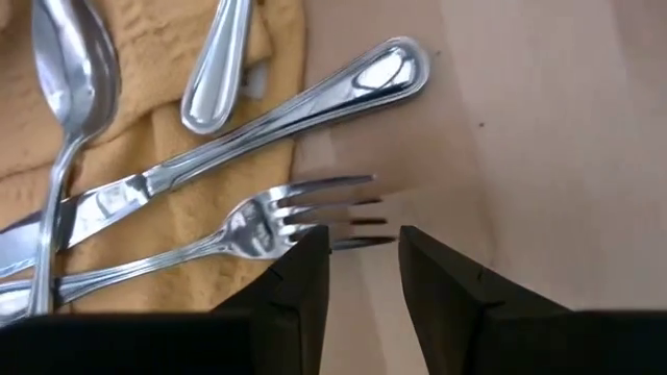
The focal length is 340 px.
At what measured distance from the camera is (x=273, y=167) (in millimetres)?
130

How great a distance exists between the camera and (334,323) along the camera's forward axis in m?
0.13

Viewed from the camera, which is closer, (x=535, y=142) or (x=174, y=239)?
(x=535, y=142)

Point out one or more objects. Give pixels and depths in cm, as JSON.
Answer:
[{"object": "fork", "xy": [240, 234], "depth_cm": 13.3}, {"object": "knife", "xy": [250, 141], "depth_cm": 12.6}]

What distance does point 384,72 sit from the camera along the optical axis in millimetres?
116

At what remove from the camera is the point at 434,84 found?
0.12 meters

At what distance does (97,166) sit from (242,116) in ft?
0.23

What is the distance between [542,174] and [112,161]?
0.17 m

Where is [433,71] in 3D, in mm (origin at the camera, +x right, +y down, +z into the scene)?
(34, -39, 116)

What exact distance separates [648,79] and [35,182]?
23.6 centimetres

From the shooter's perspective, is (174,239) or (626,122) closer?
(626,122)

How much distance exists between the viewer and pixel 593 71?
0.10 meters

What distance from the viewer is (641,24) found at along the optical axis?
0.324 ft

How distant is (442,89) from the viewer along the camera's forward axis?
116 mm

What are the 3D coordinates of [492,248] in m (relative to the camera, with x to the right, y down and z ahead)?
(0.055, 0.022, 0.116)

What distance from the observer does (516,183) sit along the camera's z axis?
0.11m

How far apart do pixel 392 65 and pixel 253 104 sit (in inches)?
2.07
